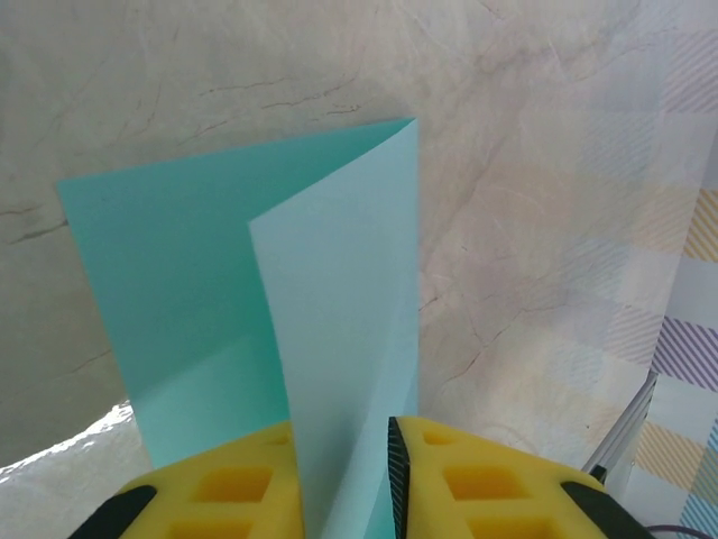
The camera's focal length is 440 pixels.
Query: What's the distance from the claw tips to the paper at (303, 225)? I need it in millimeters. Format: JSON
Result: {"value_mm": 54}
